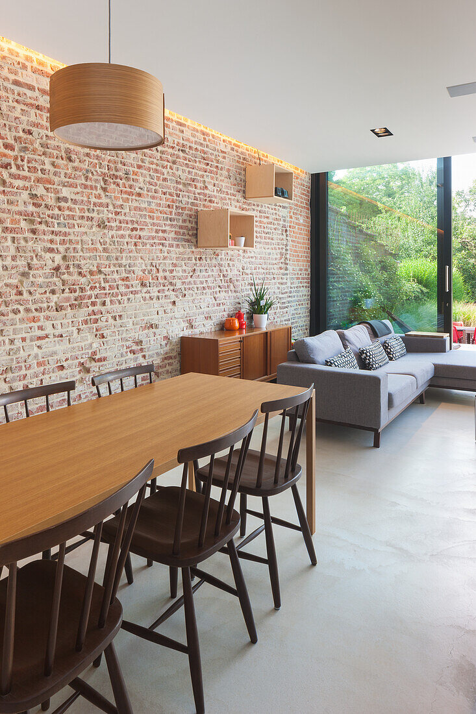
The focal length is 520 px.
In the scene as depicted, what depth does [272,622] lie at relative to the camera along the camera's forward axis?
89.3 inches

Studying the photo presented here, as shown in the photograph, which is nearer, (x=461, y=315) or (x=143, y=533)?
(x=143, y=533)

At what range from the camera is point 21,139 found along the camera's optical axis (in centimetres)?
378

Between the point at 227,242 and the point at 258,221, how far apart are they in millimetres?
1574

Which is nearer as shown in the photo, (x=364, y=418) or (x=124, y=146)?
(x=124, y=146)

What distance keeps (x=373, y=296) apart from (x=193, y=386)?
555cm

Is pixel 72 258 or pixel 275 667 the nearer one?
pixel 275 667

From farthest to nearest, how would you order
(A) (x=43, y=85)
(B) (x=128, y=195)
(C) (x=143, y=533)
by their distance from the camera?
1. (B) (x=128, y=195)
2. (A) (x=43, y=85)
3. (C) (x=143, y=533)

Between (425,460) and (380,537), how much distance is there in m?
1.42

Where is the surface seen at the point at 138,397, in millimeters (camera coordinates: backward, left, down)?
(-2867, 550, 225)

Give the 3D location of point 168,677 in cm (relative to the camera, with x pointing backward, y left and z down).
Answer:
(-197, 26, 122)

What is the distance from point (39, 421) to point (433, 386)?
196 inches

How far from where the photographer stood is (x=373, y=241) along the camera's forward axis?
7.93 m

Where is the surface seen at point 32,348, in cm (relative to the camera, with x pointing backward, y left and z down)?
(-394, 157, -6)

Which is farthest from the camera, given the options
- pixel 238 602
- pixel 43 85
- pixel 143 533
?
pixel 43 85

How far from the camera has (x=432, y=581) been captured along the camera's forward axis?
256 cm

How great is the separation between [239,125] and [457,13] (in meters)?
2.70

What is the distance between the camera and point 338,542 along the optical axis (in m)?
2.94

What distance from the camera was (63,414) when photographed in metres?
2.54

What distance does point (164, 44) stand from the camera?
358cm

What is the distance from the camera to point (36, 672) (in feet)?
4.27

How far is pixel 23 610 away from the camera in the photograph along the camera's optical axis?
1.53 metres

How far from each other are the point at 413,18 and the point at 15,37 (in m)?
2.63
